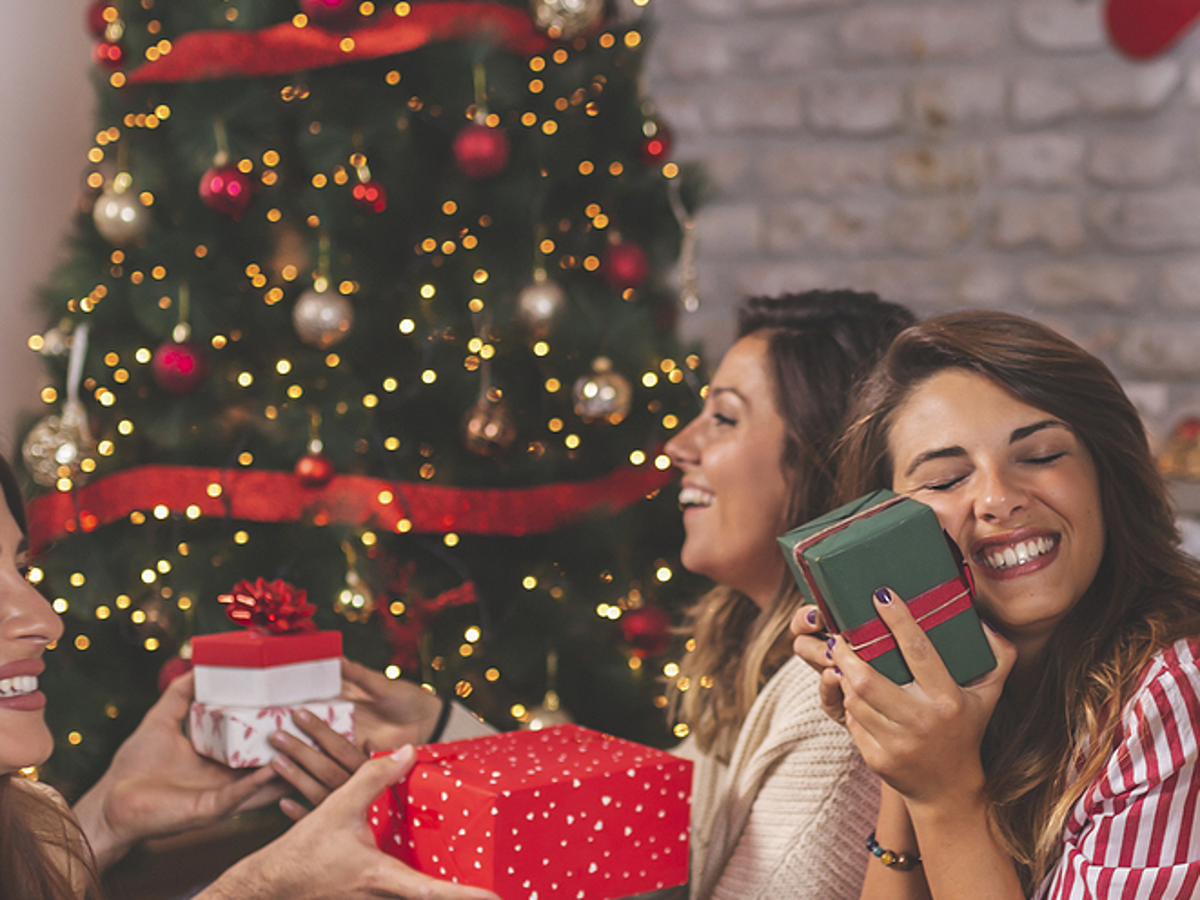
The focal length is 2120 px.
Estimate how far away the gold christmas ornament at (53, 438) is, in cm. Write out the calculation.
Edges: (22, 465), (89, 428)
Actual size ≈ 11.9 cm
Size in pixels = sqrt((89 - 22)^2 + (465 - 428)^2) = 77 px
Depth = focal length * actual size / size in pixels = 2120 * 11.9 / 77 = 327.6 cm
